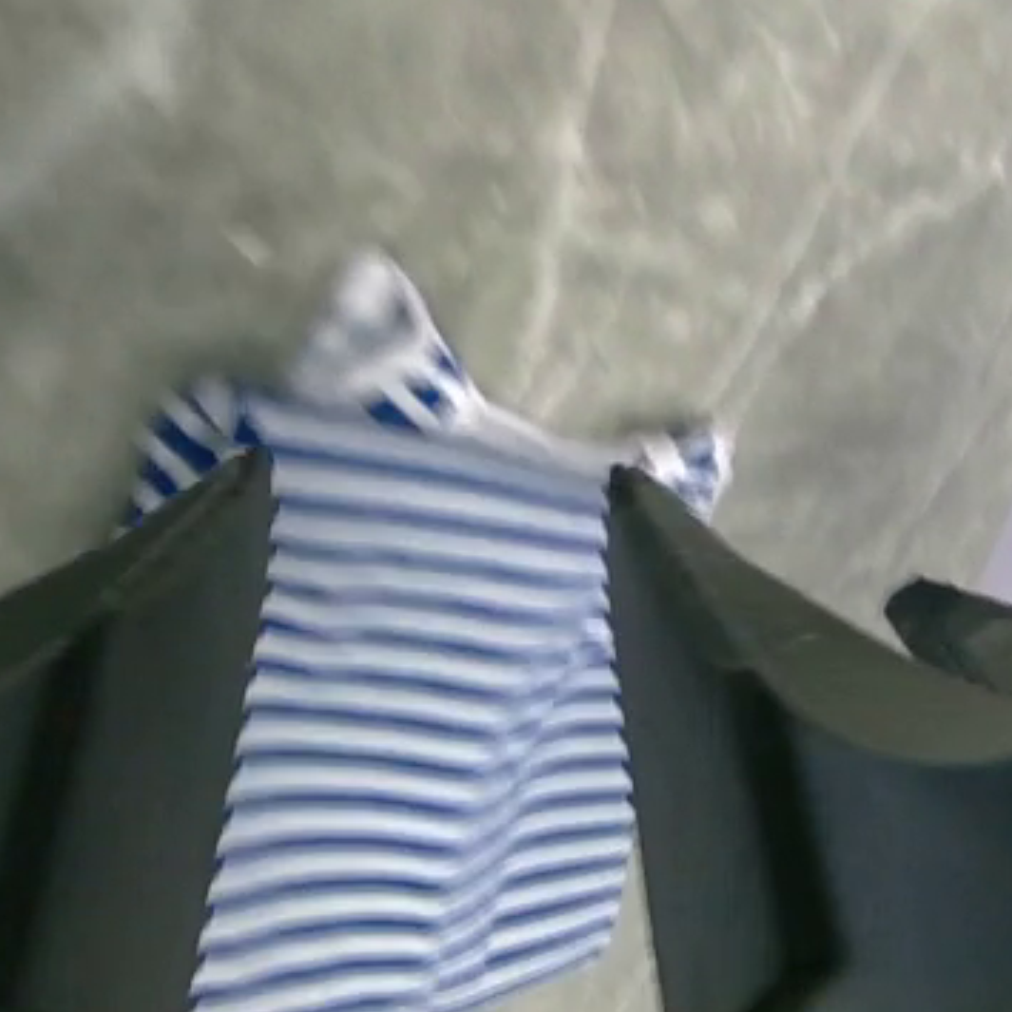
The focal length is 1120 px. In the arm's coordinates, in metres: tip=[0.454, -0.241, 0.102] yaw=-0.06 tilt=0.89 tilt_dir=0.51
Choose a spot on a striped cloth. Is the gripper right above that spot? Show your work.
Striped cloth: pixel (423, 793)
Going straight down, the gripper lands at: (121, 309)
Gap right in the picture ≈ 0.069 m
Gap up in the picture ≈ -0.171 m
Picture right, in the arm's axes = (cos(yaw), sin(yaw)) = (cos(-0.06), sin(-0.06)) = (0.998, -0.060)
Picture up, in the arm's axes = (-sin(yaw), cos(yaw)) = (0.060, 0.998)
Move = gap right × picture right + gap up × picture up = 0.069 × (0.998, -0.060) + (-0.171) × (0.060, 0.998) = (0.059, -0.175) m
Goal = tip + move = (0.454, -0.241) + (0.059, -0.175) = (0.513, -0.416) m
Distance to move = √(0.059² + (-0.175)²) = 0.185 m
Lined up (within 0.02 m)? 0.185 ≥ 0.02, so no
